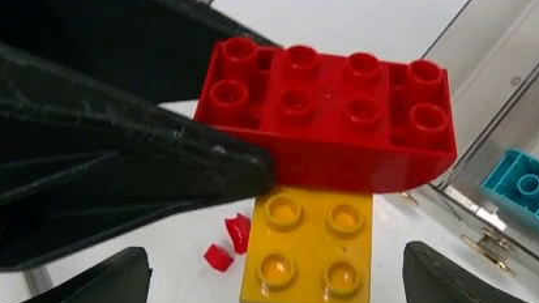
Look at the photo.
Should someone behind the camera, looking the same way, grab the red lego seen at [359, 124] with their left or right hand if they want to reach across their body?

left

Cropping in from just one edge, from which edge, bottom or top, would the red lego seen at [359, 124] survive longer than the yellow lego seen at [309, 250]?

bottom

